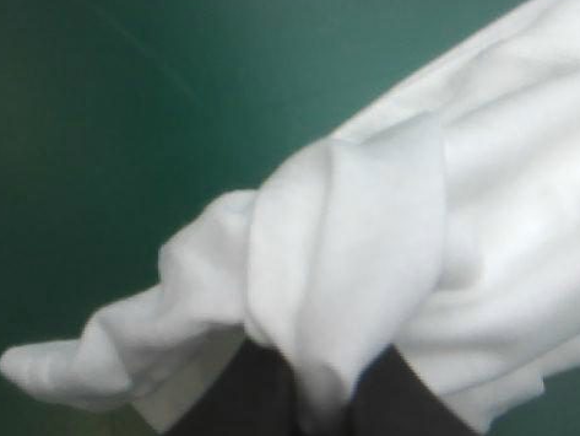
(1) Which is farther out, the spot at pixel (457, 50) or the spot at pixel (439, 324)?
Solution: the spot at pixel (457, 50)
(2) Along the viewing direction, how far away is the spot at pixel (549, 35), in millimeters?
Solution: 180 millimetres
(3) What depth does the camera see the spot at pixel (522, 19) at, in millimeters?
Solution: 190 millimetres
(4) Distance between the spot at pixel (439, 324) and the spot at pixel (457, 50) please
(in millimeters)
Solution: 94 millimetres
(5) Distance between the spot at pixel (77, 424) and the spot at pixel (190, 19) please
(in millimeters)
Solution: 142 millimetres
